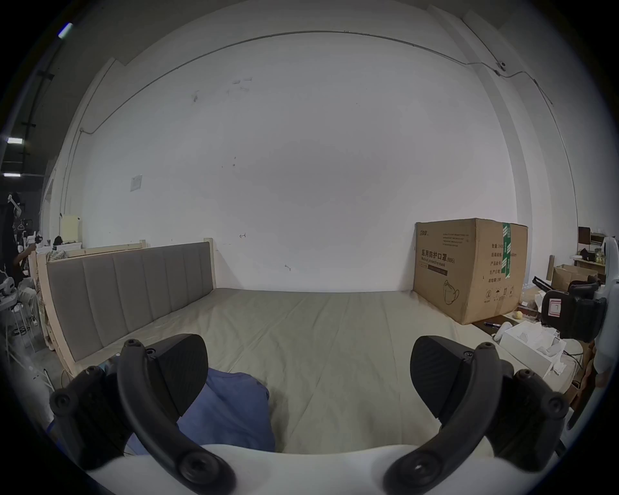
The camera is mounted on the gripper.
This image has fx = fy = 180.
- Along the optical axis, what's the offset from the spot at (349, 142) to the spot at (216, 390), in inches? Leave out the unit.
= -32.4
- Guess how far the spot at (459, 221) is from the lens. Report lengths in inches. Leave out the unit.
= 27.1
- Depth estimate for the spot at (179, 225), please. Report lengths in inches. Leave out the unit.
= 50.8
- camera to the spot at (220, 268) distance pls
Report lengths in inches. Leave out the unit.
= 50.8
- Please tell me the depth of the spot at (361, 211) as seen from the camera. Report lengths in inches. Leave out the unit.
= 47.1
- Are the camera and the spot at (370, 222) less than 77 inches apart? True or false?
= True.
